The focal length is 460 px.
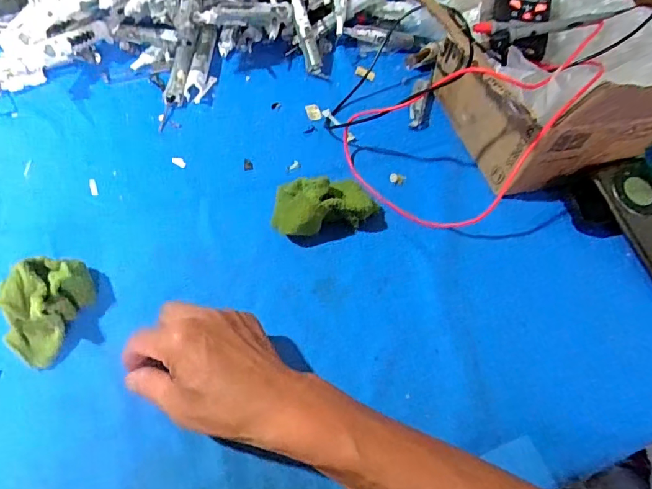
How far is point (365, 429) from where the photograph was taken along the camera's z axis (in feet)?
0.97

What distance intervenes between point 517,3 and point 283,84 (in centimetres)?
27.6

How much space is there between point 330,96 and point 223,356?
0.38 metres

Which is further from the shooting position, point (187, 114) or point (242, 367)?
point (187, 114)

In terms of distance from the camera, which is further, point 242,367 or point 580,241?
point 580,241

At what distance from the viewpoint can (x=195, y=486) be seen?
0.33m

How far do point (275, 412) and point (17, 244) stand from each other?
30.4cm

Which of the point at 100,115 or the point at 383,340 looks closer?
the point at 383,340

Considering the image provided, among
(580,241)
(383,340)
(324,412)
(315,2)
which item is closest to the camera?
(324,412)

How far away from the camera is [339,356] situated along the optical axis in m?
0.40

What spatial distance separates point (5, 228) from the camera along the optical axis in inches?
16.75

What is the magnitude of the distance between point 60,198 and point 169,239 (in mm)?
121

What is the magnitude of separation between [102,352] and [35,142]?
271 millimetres

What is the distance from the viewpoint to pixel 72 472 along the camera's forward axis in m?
0.33

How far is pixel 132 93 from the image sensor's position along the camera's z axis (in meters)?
0.54

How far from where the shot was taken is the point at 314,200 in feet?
1.46

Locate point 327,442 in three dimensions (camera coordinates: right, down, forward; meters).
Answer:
(0.001, 0.123, 0.288)

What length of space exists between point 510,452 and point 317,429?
0.540ft

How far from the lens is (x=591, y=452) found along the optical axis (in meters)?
0.88

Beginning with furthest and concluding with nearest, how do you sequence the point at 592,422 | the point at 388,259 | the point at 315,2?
the point at 592,422 > the point at 315,2 > the point at 388,259

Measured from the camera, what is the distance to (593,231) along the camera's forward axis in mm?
502

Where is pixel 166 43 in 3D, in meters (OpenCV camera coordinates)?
(-0.198, -0.249, 0.566)

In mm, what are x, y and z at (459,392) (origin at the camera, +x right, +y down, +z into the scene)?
(110, 122, 392)
